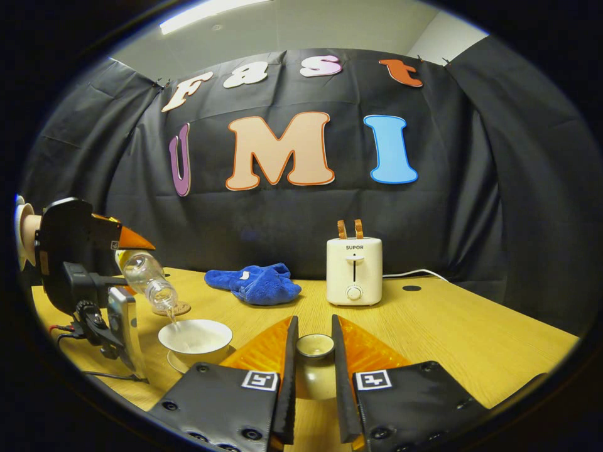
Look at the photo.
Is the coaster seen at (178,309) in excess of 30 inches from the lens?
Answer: nope
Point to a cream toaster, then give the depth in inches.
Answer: (355,271), 16 inches
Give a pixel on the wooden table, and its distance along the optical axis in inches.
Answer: (467,339), 7 inches
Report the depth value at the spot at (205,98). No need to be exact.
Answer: 30 inches
